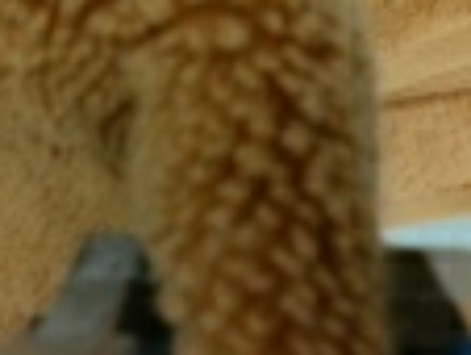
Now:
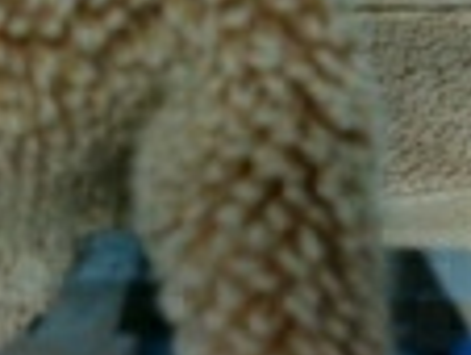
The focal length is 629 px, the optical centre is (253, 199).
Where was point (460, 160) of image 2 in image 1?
out of view
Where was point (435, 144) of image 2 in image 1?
out of view
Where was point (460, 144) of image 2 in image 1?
out of view
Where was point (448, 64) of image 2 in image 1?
out of view
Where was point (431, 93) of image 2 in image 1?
out of view
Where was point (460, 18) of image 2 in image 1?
out of view
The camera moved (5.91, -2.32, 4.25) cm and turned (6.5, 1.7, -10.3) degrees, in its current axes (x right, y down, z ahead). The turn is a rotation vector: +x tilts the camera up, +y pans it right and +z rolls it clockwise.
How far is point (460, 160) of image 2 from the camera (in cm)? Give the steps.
Match in image 1: out of view, so can't triangulate
Depth by eye ≈ 13.7 cm
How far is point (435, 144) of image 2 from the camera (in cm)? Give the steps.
Match in image 1: out of view, so can't triangulate
Depth by eye ≈ 13.4 cm
